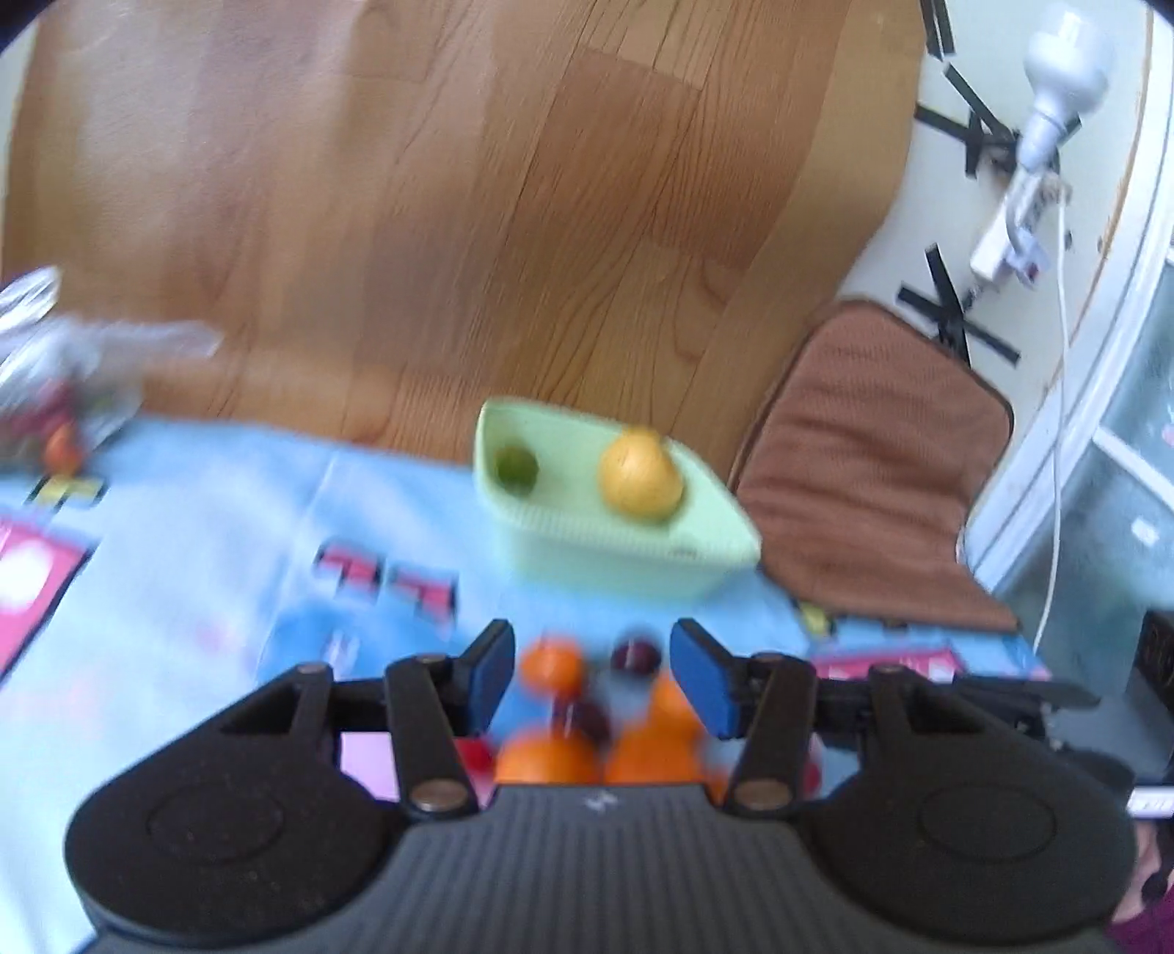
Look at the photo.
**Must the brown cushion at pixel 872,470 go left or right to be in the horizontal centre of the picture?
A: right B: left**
B

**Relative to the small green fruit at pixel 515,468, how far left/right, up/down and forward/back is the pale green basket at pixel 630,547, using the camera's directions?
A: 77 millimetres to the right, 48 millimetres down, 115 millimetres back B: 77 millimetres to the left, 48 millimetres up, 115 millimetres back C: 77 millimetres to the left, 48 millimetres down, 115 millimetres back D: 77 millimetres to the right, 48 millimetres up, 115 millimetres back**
A

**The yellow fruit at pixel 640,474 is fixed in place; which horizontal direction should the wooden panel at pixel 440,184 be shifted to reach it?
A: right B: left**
A

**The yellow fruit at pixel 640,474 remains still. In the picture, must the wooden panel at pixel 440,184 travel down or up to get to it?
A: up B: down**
B

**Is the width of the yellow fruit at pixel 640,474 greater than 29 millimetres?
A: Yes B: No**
A

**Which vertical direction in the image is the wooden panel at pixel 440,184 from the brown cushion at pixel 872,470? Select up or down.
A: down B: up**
B

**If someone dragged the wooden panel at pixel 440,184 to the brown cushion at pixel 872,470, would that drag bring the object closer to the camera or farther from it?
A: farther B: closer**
A

